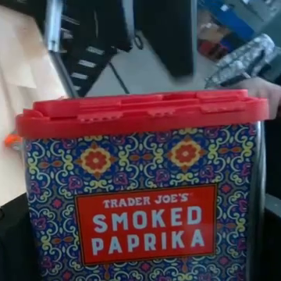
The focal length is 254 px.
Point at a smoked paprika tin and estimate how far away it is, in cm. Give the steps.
Pixel: (140, 195)
Endpoints: (27, 187), (263, 184)
Apparent size = √((263 − 27)² + (187 − 184)²) = 236 px
True size ≈ 6.3 cm
Depth = focal length × true size ÷ apparent size = 254 × 6.3 ÷ 236 = 6.8 cm
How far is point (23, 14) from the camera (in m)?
0.519
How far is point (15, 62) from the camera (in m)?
0.400
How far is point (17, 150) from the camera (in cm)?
29.3
